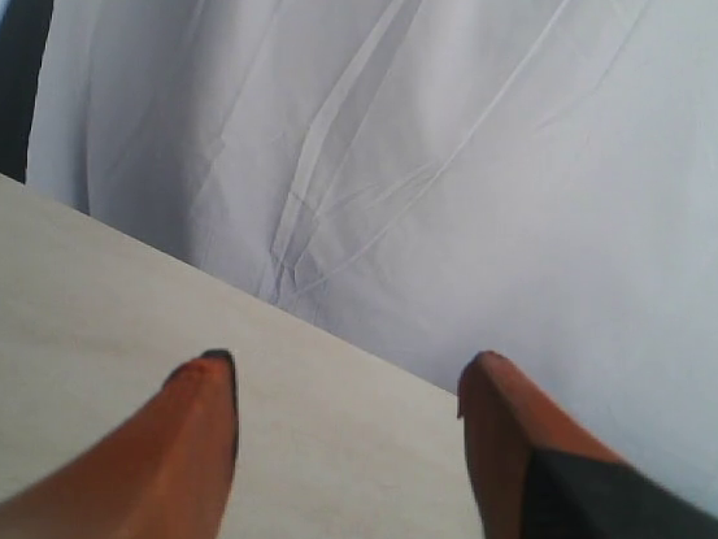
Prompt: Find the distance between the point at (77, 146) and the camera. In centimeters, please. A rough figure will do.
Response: 70 cm

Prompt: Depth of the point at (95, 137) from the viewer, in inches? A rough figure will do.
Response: 27 in

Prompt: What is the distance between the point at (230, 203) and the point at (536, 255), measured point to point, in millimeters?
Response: 371 mm

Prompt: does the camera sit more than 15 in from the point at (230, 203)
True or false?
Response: true

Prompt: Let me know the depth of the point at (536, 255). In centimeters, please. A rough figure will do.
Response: 78 cm

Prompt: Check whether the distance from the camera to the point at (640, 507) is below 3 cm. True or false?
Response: false

